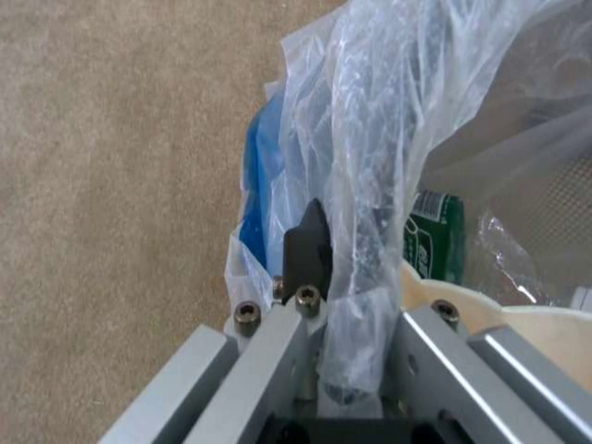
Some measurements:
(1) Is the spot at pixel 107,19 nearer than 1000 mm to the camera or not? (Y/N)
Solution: Y
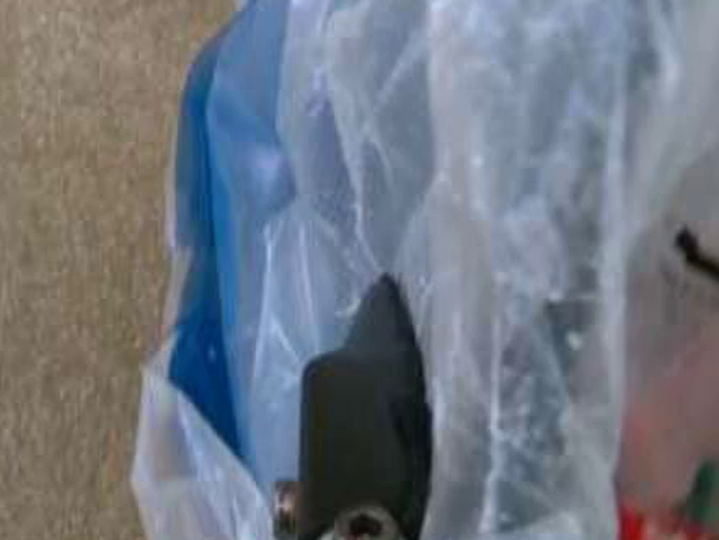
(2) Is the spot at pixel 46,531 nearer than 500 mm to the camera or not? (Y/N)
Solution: Y
